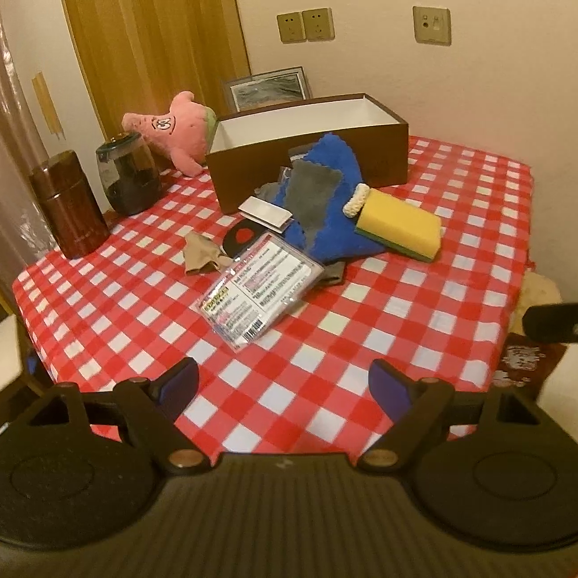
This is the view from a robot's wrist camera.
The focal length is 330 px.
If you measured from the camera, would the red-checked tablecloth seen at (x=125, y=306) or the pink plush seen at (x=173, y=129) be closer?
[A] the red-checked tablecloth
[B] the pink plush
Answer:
A
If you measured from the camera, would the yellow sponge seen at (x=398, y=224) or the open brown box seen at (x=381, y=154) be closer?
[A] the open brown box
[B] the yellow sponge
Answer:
B
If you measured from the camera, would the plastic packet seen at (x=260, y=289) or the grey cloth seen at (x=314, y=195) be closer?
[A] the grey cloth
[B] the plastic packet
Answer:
B
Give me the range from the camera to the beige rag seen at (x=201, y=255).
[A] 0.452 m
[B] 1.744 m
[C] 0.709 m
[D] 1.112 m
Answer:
A
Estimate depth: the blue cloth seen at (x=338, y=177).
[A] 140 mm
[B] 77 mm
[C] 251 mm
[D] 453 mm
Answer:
D
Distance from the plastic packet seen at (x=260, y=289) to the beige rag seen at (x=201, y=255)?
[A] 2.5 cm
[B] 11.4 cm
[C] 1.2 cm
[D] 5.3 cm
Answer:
B
